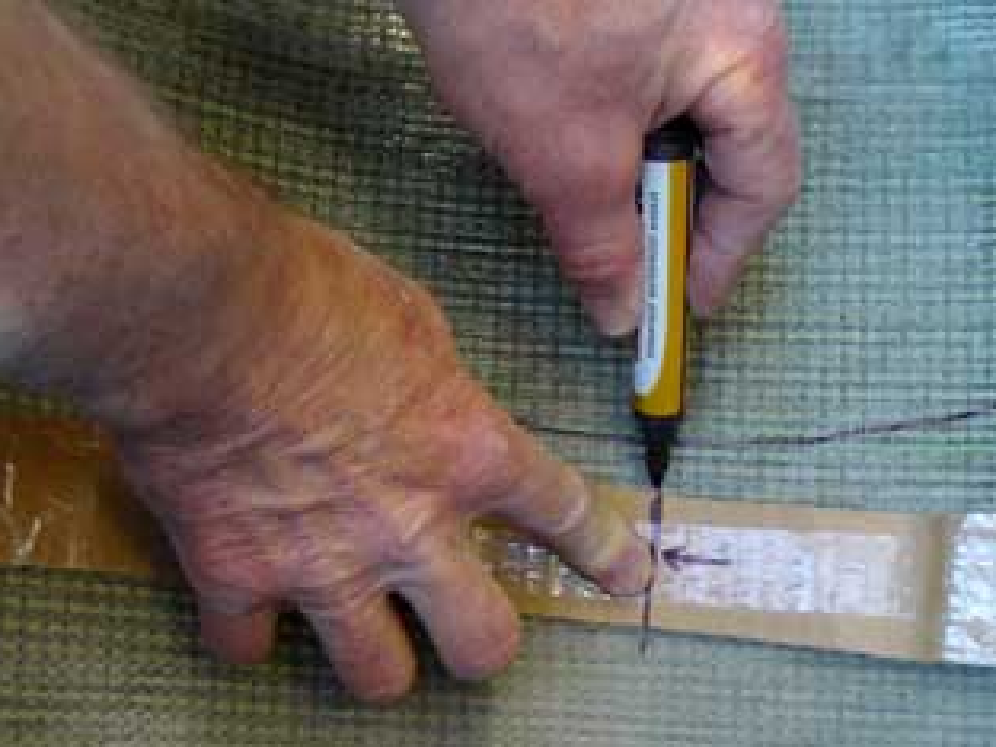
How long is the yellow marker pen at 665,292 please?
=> roughly 11.8 cm
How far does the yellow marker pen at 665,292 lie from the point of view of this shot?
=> roughly 77.9 cm
